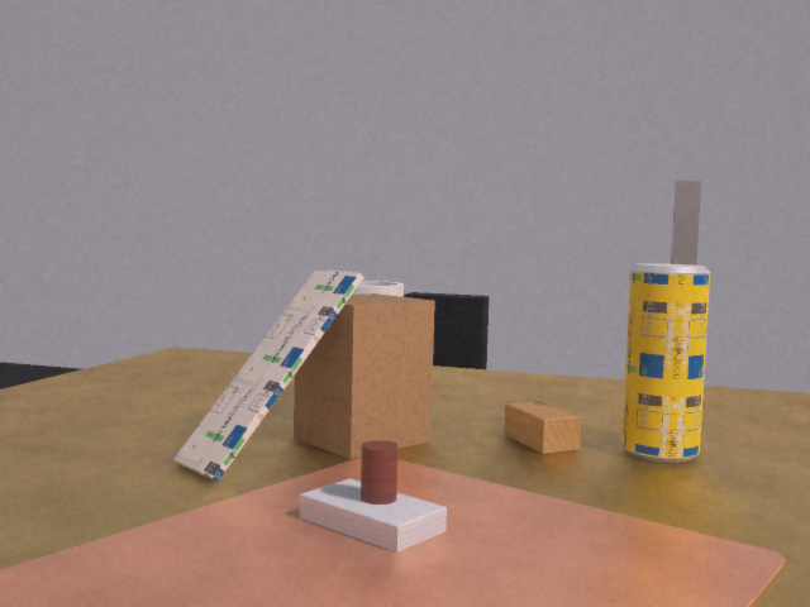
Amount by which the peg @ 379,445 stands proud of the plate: 2.9 centimetres
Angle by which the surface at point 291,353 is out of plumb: 42°
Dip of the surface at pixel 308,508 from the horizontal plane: 90°
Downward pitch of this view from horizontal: 5°
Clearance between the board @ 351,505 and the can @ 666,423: 20.3 centimetres
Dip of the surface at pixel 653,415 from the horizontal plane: 90°
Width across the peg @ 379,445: 1.9 centimetres
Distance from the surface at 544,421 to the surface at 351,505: 20.0 centimetres
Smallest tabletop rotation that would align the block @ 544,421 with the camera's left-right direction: 67°
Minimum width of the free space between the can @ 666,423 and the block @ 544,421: 3.0 centimetres
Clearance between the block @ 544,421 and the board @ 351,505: 16.7 centimetres
